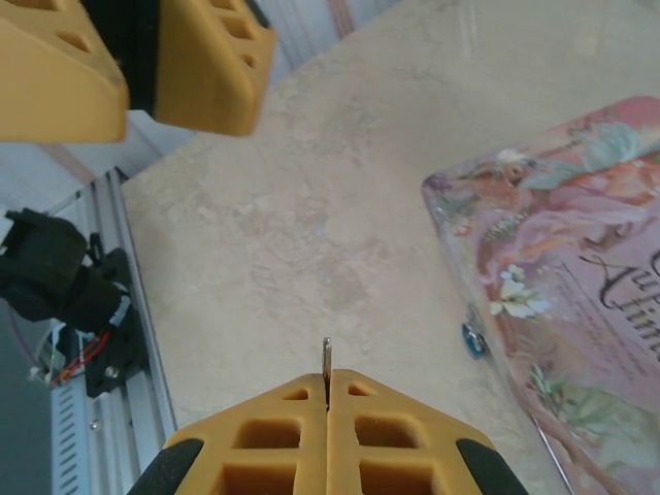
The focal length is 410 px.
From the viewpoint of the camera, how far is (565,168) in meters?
0.28

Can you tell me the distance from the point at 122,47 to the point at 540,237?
9.90 inches

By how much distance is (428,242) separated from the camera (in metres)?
0.39

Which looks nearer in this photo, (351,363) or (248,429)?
(248,429)

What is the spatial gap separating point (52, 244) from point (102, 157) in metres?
0.36

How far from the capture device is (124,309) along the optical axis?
1.523ft

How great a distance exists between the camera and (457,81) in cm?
50.9

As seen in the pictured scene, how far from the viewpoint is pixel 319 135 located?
0.55m

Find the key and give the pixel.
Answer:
[327,357]

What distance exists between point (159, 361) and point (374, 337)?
0.759 feet

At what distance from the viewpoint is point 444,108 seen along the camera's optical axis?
0.49 metres

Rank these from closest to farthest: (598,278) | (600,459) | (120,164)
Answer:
(600,459) → (598,278) → (120,164)

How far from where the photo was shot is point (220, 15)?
0.12 metres

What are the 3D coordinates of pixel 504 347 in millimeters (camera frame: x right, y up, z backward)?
(101, -58, -230)

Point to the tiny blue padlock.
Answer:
(474, 338)

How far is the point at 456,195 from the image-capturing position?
303 mm

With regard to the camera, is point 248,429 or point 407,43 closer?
point 248,429

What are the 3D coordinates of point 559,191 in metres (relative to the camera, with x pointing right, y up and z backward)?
(0.158, 0.037, -0.274)

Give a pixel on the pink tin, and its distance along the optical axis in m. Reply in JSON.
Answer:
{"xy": [578, 278], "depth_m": 0.238}

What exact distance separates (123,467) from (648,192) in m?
0.47
